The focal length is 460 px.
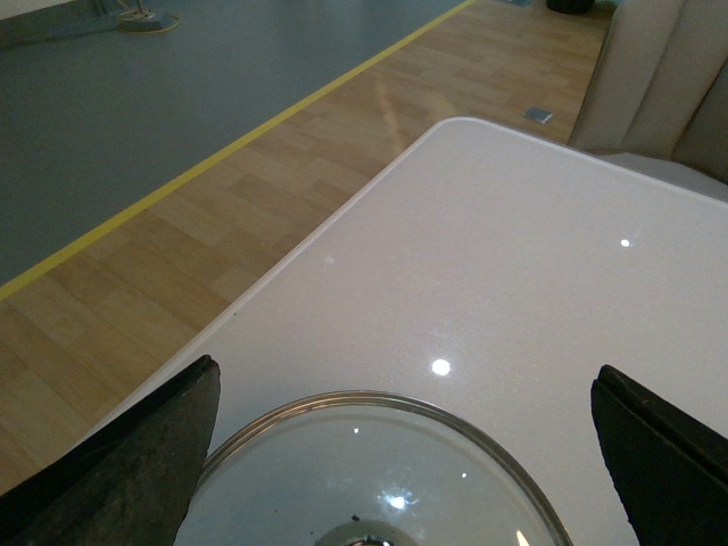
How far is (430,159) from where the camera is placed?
1.728 ft

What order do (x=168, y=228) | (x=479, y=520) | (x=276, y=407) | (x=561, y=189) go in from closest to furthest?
1. (x=479, y=520)
2. (x=276, y=407)
3. (x=561, y=189)
4. (x=168, y=228)

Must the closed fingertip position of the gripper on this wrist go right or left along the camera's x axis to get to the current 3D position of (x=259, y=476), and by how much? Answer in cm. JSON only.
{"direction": "left", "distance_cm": 7.4}

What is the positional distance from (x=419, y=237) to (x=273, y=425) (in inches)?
8.97

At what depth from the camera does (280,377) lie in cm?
33.8

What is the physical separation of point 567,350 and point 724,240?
9.36 inches

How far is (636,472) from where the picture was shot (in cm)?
8.5

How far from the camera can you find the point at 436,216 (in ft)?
1.516

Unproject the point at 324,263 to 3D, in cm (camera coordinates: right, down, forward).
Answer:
(-3.5, -1.5, 41.6)

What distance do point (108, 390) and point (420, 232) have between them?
1.058 meters

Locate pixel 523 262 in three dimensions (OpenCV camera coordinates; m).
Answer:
(0.151, -0.016, 0.425)

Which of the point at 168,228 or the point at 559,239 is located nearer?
the point at 559,239

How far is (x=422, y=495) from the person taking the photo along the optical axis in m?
0.277

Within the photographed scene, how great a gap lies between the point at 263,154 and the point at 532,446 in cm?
178.1

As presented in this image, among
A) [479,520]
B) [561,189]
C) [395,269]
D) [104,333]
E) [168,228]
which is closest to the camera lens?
[479,520]

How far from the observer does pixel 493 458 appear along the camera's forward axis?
28.5 cm

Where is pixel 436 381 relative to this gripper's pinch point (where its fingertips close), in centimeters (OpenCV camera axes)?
(4.6, 5.5, 23.7)

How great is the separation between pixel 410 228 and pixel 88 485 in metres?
0.406

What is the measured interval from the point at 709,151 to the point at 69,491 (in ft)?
4.274

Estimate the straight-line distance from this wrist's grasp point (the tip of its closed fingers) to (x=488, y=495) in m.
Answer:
0.220

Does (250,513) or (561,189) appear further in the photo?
(561,189)

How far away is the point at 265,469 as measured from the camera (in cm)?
28.9

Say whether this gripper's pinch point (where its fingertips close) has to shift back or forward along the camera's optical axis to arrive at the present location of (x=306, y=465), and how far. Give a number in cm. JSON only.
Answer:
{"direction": "forward", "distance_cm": 18.9}

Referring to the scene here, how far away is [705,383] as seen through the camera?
34.4 centimetres

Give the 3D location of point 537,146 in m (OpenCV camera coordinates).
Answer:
(0.213, -0.163, 0.553)

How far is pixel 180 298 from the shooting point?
4.493 feet

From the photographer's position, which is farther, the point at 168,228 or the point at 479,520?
the point at 168,228
